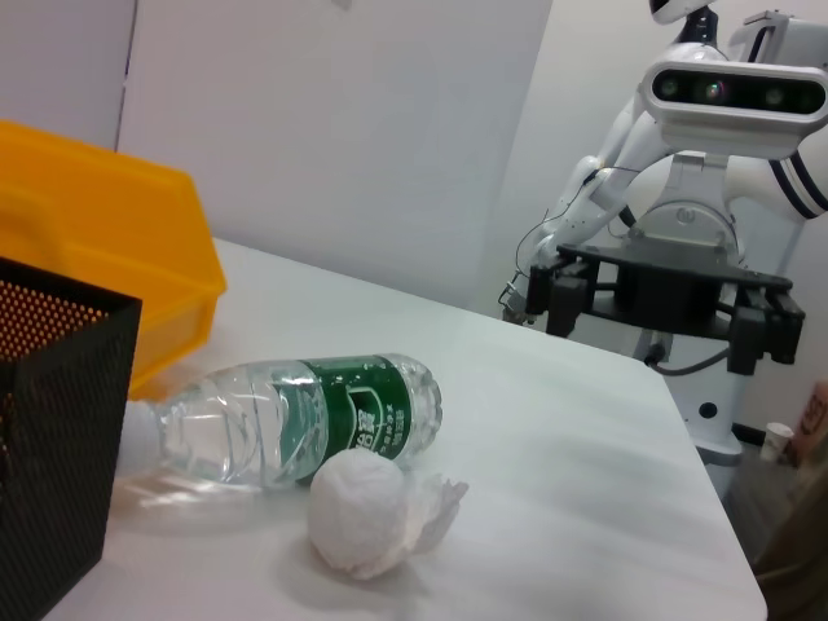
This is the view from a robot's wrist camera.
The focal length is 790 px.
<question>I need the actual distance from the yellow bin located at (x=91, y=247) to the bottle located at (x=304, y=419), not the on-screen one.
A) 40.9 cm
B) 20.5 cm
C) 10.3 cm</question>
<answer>B)</answer>
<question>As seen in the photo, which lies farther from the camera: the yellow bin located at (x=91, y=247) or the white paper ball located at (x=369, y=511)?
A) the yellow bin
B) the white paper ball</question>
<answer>A)</answer>
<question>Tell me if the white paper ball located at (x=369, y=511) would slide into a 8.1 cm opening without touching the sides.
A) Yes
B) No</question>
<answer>A)</answer>
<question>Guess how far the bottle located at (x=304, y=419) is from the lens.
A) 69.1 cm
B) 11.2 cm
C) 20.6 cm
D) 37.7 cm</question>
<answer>D)</answer>
